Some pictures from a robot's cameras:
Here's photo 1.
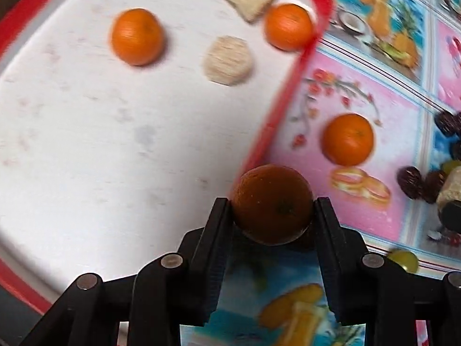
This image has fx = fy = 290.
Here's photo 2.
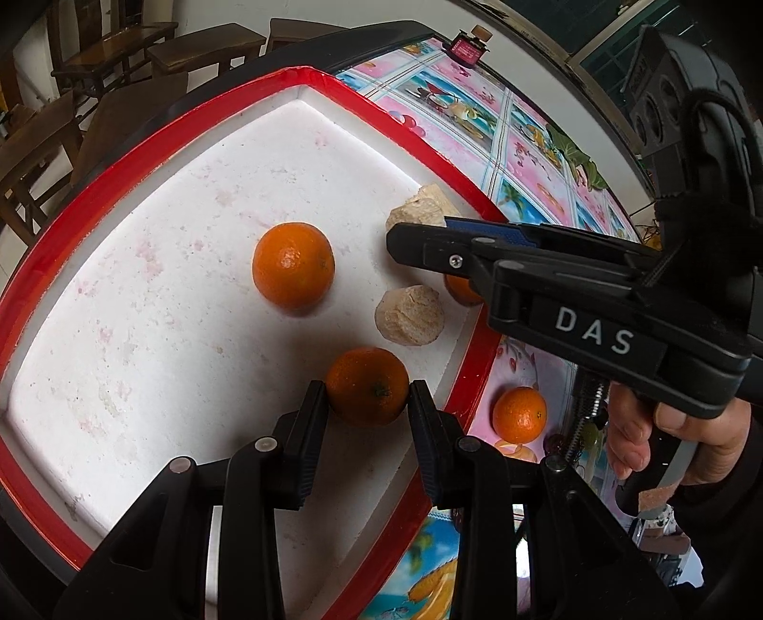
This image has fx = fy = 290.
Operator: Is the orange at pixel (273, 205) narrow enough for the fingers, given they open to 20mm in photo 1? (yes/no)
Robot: no
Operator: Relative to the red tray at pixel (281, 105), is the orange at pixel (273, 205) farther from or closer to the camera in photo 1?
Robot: closer
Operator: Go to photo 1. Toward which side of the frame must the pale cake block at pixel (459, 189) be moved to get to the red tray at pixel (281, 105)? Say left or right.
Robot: left
